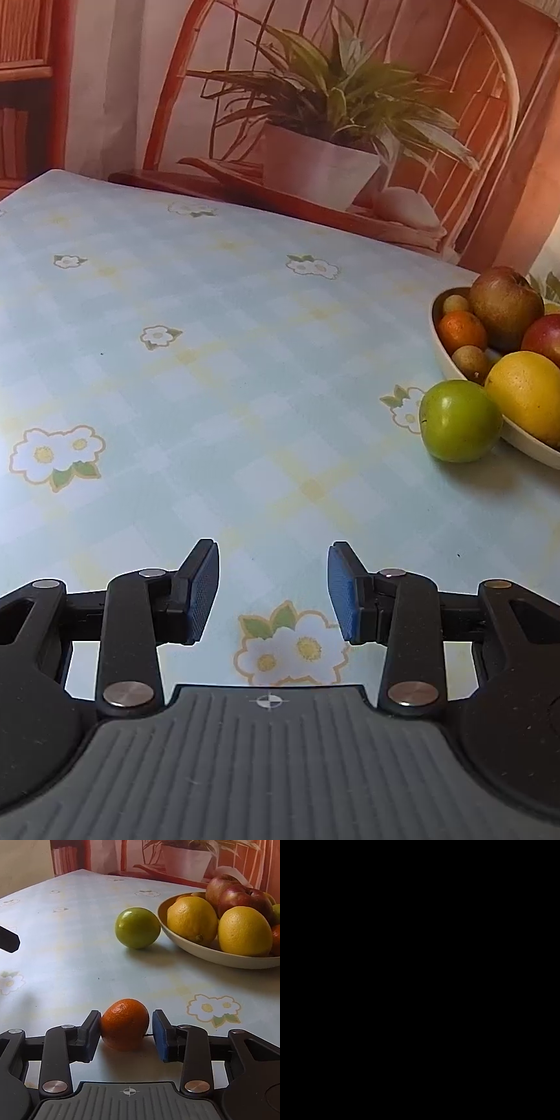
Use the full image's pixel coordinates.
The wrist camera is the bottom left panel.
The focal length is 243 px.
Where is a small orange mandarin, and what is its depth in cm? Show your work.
Position in the image: (125, 1028)
Opposite edges: (101, 1017), (146, 1032)
Apparent size = √((146 - 101)² + (1032 - 1017)²) = 47 px
Physical size ≈ 2.6 cm
Distance from the camera = focal length × physical size / apparent size = 243 × 2.6 / 47 = 13.4 cm
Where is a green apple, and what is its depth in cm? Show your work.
Position in the image: (137, 927)
Opposite edges: (114, 928), (160, 928)
Apparent size = 160 - 114 = 46 px
Physical size ≈ 4.9 cm
Distance from the camera = focal length × physical size / apparent size = 243 × 4.9 / 46 = 25.9 cm
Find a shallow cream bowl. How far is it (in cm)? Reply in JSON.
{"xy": [235, 959], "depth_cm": 20.4}
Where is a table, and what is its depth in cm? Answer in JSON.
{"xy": [73, 978], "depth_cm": 23.3}
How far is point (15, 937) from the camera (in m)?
0.21
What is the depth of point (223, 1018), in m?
0.18
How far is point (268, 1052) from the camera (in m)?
0.07
